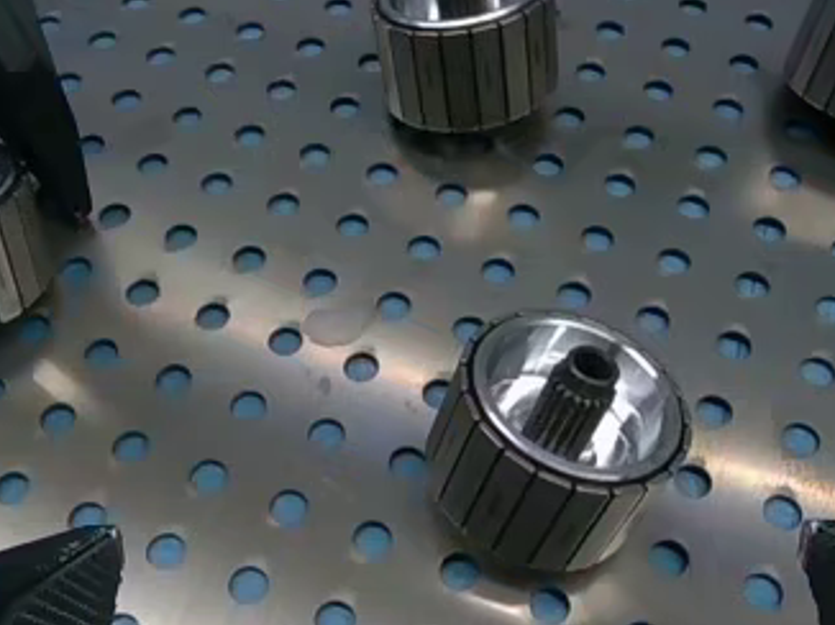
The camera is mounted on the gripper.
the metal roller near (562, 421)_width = 34 mm
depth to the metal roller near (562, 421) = 156 mm
